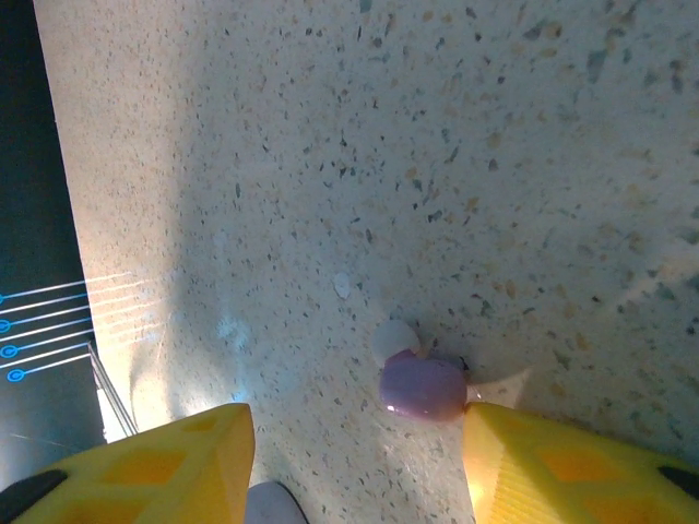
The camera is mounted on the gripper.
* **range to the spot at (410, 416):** 9 centimeters
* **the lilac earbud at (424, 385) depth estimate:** 9 centimeters
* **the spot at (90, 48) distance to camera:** 28 centimeters
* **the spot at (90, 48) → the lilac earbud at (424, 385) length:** 32 centimeters
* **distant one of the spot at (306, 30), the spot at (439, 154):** the spot at (306, 30)
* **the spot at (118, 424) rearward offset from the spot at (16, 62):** 8 centimeters
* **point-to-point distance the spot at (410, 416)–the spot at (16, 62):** 58 centimeters
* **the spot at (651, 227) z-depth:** 6 centimeters
